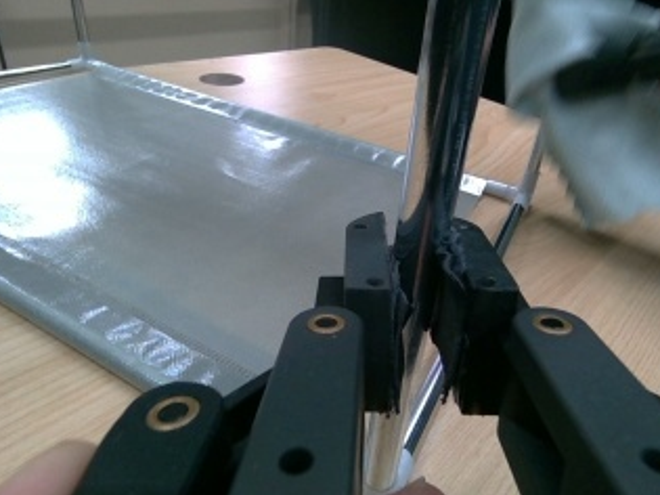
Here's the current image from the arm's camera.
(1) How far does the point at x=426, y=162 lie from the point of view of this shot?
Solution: 8.3 centimeters
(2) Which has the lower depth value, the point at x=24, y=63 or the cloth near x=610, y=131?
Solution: the cloth near x=610, y=131
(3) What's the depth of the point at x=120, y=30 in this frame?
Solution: 150.2 centimeters
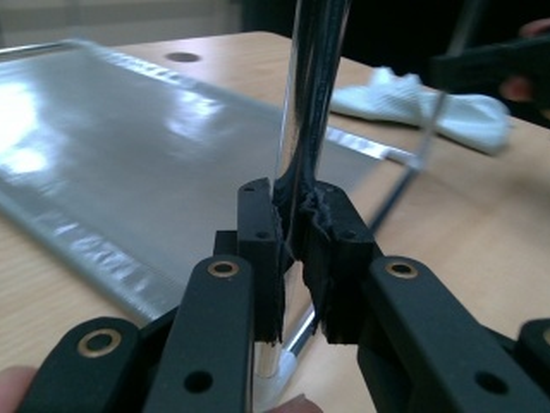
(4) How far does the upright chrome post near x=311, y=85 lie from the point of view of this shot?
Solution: 7.9 centimeters
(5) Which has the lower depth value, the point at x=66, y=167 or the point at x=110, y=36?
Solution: the point at x=66, y=167
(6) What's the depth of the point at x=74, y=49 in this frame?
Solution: 49.4 centimeters
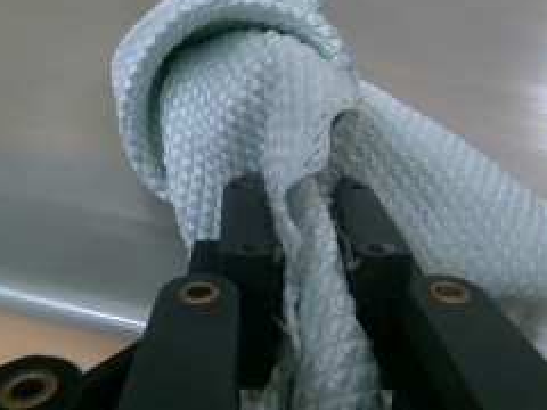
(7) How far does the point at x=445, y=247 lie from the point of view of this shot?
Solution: 11.3 centimeters
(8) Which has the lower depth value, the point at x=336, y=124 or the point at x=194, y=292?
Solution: the point at x=194, y=292
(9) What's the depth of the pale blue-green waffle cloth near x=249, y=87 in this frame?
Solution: 10.2 centimeters
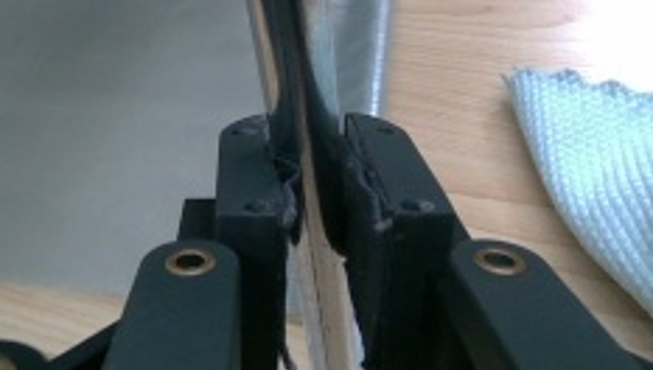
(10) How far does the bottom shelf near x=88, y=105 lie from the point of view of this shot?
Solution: 25.6 centimeters
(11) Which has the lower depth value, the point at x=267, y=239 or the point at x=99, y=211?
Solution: the point at x=267, y=239
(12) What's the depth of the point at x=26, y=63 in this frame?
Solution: 28.2 centimeters
